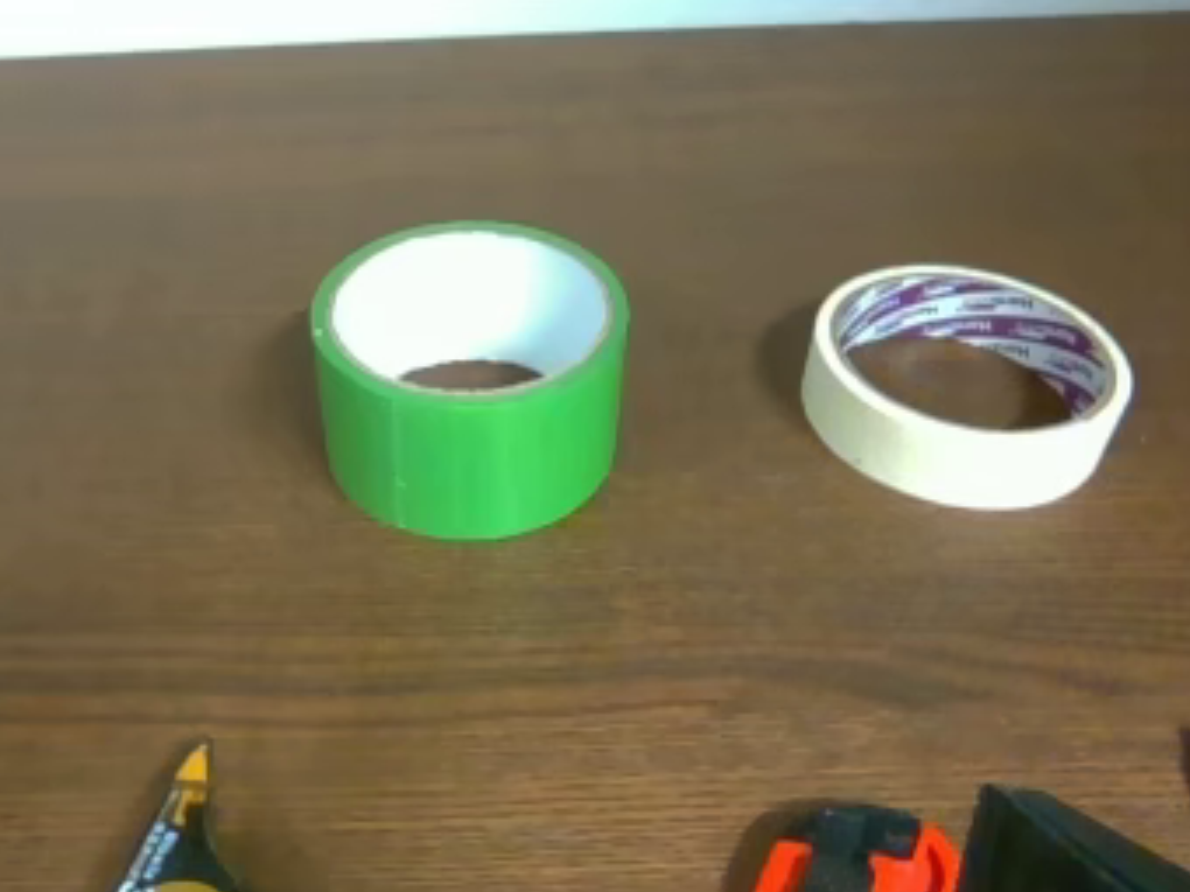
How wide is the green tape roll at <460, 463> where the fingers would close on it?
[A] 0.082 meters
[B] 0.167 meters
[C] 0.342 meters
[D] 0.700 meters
[A] 0.082 meters
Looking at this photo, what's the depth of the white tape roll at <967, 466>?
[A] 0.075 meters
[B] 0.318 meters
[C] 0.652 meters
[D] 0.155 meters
[B] 0.318 meters
